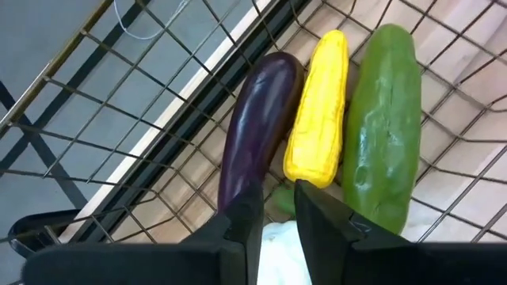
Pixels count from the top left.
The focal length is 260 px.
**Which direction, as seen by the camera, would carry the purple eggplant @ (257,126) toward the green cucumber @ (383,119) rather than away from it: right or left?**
right

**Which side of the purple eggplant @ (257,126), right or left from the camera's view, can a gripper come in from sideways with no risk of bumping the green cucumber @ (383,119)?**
left

